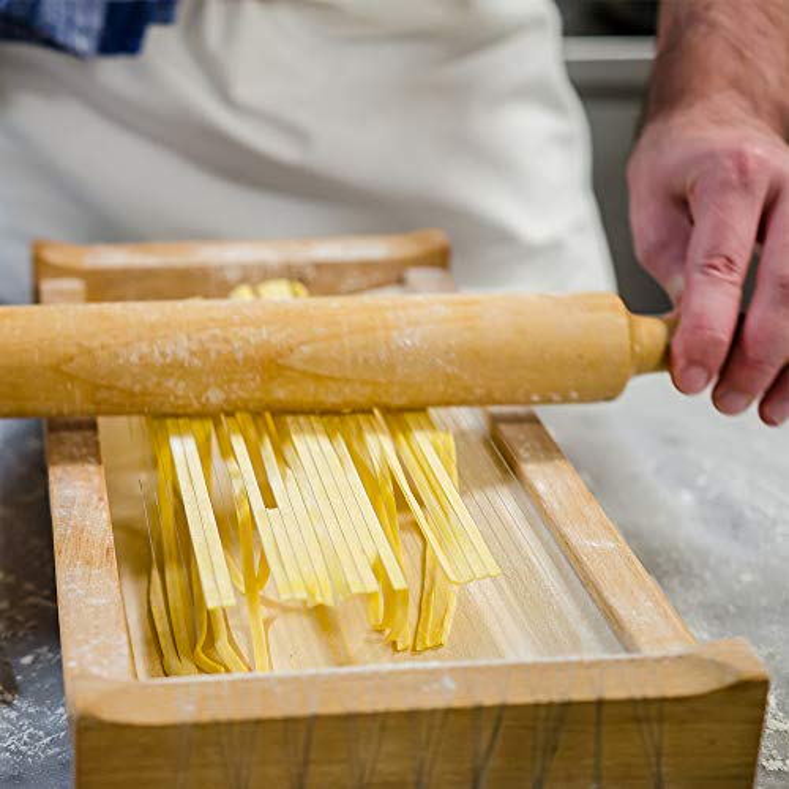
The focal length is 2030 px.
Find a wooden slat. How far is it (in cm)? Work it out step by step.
Position in the image: (239, 265)
Edge pixels: (37, 272), (447, 256)
Size in pixels = √((447 − 37)² + (272 − 256)²) = 410 px
Physical size ≈ 21.4 cm
Distance = focal length × physical size / size in pixels = 2030 × 21.4 / 410 = 106.0 cm
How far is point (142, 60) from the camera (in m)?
1.101
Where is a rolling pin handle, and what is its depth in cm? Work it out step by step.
Position in the image: (650, 343)
Edge pixels: (647, 371), (652, 316)
Size in pixels = √((652 − 647)² + (371 − 316)²) = 55 px
Physical size ≈ 2.5 cm
Distance = focal length × physical size / size in pixels = 2030 × 2.5 / 55 = 92.3 cm
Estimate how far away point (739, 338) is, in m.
0.897
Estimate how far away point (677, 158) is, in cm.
96.2
